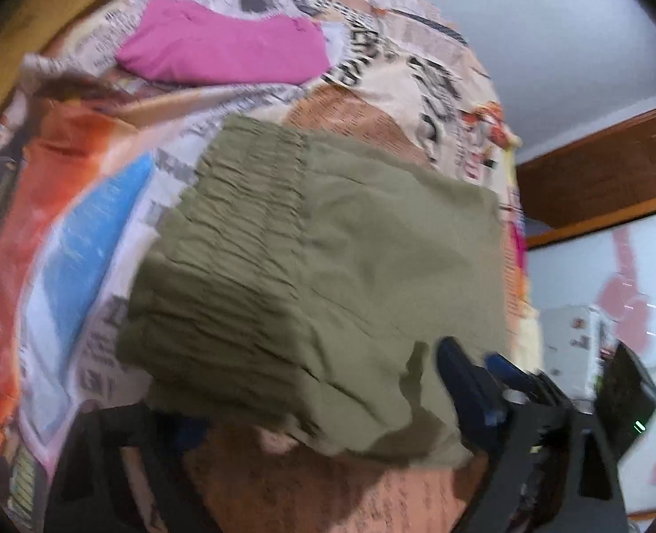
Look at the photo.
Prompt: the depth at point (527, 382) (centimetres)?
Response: 17.5cm

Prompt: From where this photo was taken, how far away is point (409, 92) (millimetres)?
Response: 267mm

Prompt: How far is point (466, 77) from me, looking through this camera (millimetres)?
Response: 421mm

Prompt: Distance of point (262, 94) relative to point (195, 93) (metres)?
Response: 0.064m

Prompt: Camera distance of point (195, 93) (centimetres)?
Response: 18.1cm

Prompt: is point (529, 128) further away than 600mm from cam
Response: yep

